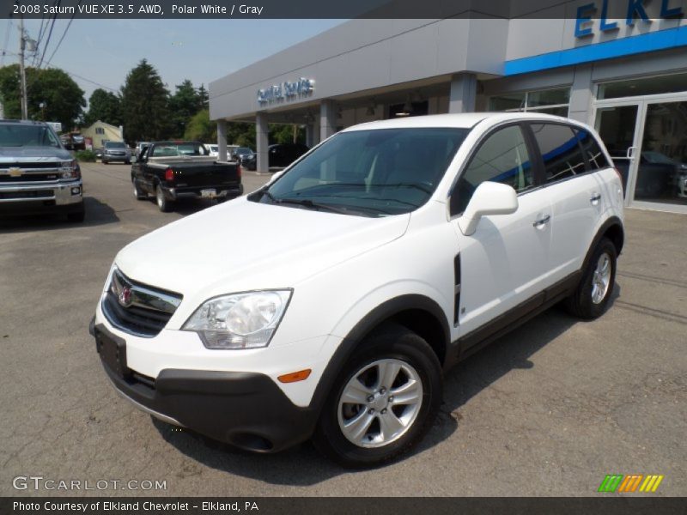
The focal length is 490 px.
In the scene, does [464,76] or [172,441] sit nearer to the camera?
[172,441]

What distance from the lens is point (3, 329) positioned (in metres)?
4.41

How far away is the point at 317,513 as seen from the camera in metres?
2.24

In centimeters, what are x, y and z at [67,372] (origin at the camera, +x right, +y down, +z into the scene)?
(-202, 84, 358)

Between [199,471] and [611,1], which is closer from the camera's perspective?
[199,471]

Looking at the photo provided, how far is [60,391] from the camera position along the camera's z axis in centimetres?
332

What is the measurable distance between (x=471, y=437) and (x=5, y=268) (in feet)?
21.4

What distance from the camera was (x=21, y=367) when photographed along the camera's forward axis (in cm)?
368

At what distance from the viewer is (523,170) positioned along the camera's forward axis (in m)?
3.48

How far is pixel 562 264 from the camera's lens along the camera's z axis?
379cm

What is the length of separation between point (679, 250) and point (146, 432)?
25.3ft

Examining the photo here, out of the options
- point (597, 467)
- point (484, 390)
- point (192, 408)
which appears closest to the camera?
point (192, 408)

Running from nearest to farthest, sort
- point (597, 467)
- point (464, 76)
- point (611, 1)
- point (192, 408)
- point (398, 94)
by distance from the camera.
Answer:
point (192, 408) → point (597, 467) → point (611, 1) → point (464, 76) → point (398, 94)

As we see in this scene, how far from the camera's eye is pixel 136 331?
7.75 ft

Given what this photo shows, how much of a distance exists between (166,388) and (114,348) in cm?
44

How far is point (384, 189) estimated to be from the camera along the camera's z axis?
3.10m

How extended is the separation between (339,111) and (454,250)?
25.1 m

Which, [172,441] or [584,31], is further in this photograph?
[584,31]

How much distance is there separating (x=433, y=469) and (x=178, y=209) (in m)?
10.8

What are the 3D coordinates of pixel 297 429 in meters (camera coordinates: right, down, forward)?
(-0.20, 0.76, 2.16)

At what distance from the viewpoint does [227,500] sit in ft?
7.63

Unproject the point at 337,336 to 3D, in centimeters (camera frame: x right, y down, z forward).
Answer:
(-3, 35, 217)

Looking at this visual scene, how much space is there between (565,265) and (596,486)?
1855 mm
